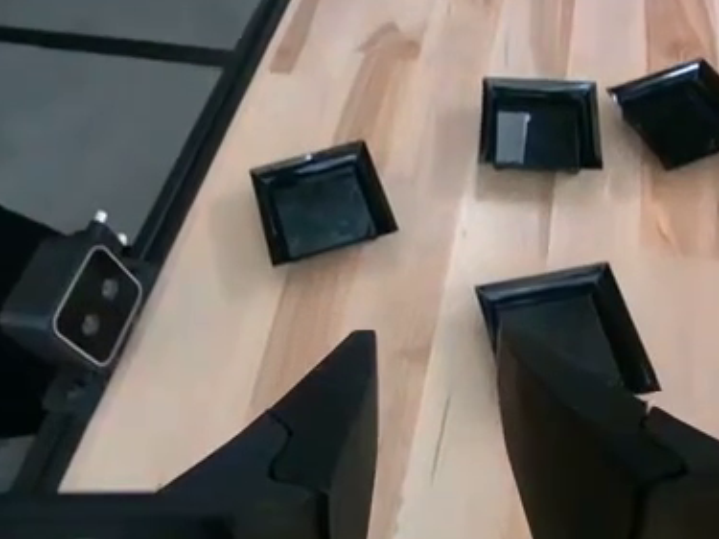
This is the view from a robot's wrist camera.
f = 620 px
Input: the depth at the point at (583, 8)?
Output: 39.3 centimetres
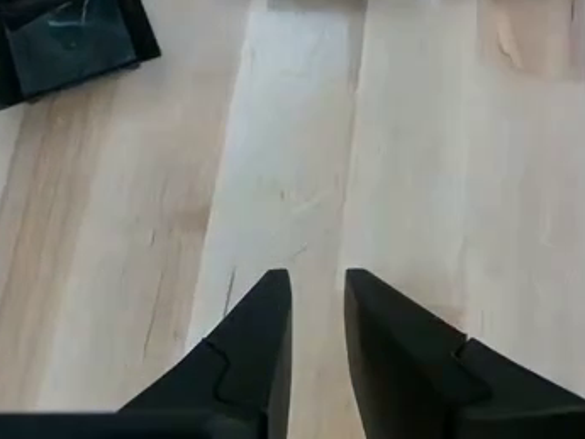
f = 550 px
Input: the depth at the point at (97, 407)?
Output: 17.6 centimetres
